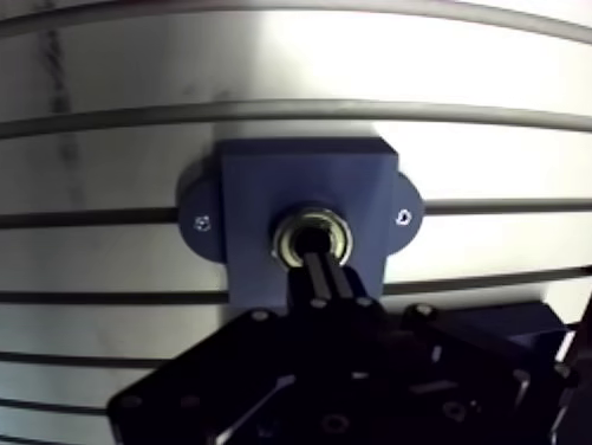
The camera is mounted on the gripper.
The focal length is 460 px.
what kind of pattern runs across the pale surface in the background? long parallel grooves
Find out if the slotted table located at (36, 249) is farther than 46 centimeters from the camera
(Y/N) N
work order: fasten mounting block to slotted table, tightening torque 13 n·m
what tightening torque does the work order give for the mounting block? 13 n·m
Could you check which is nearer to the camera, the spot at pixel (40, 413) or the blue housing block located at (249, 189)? The nearer one is the blue housing block located at (249, 189).
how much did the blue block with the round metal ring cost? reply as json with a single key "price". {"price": "can't tell from the photo"}
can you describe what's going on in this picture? a dark gripper reaches in from the bottom of the view, with its tip at a round metal ring in a blue block. the block has a rounded tab with a screw on each side and sits on a pale, grooved surface. part of another dark blue piece shows at the lower right.
